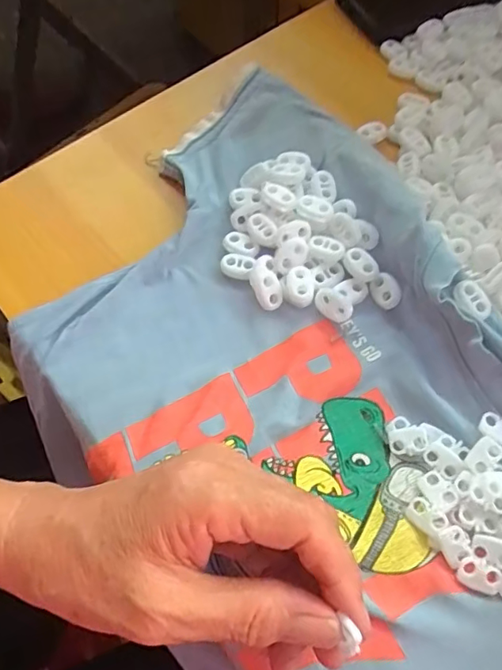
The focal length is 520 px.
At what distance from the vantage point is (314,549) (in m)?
0.180

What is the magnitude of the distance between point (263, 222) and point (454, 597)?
0.705 ft

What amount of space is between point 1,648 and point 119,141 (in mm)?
342

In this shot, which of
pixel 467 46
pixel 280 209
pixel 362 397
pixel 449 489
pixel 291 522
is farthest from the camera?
pixel 467 46

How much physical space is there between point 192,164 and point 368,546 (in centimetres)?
24.8

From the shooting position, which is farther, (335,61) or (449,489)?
(335,61)

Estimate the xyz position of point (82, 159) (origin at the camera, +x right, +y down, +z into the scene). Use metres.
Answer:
(-0.115, -0.120, 0.354)

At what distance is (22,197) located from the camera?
13.55 inches

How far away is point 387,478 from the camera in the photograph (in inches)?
10.04

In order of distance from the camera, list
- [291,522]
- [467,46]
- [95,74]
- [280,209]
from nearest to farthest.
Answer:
[291,522] → [280,209] → [467,46] → [95,74]

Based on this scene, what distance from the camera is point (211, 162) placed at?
33.8 cm

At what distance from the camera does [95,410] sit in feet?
0.897

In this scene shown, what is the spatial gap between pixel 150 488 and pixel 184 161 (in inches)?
8.86

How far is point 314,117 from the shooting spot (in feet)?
1.181

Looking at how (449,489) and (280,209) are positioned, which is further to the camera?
(280,209)

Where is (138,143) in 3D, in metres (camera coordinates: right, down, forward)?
(-0.077, -0.131, 0.356)

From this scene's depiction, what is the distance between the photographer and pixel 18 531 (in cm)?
20.2

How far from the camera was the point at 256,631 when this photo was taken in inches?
7.07

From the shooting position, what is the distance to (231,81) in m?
0.368

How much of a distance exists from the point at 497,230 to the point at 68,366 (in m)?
0.252

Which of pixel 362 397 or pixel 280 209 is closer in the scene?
pixel 362 397

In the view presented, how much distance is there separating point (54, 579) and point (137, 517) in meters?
0.039

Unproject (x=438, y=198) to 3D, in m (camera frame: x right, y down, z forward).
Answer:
(0.113, -0.082, 0.312)
